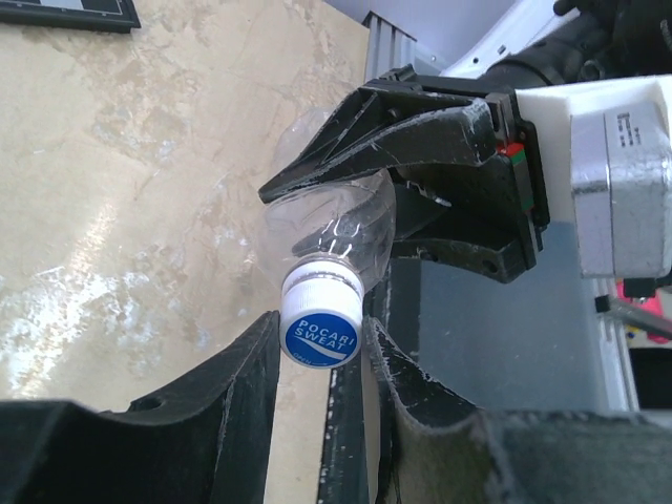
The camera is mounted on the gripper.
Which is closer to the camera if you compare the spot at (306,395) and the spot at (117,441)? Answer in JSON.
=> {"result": "spot at (117,441)"}
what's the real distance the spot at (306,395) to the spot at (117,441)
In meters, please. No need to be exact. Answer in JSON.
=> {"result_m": 0.40}
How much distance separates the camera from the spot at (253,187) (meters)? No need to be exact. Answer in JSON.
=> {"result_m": 0.47}
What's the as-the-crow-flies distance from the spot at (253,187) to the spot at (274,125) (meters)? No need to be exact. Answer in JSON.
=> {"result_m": 0.10}
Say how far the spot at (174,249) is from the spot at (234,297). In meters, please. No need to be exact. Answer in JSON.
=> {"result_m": 0.08}
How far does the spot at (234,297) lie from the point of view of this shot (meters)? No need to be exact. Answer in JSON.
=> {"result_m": 0.42}
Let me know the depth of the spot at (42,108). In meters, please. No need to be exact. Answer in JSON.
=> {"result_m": 0.38}
